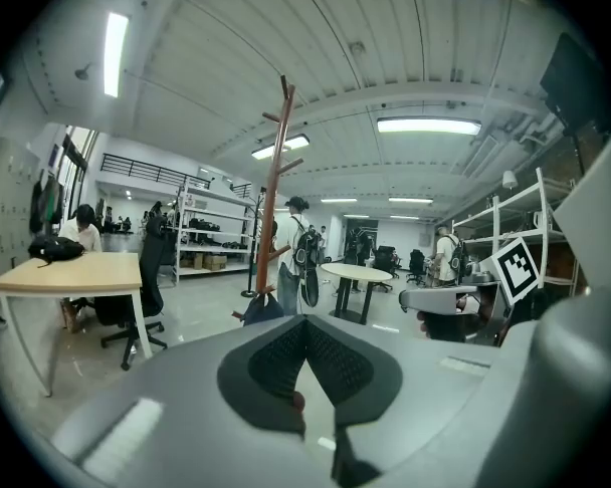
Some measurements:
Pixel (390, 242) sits 19.4 feet from the camera.
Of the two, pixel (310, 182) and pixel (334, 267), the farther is pixel (310, 182).
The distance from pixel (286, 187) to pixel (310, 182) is 3.4 feet.
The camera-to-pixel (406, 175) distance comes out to 10.2 feet.
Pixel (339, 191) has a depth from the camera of 17.0 feet.
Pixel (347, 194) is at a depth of 17.4 feet.
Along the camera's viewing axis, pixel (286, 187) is 17.2 feet out.
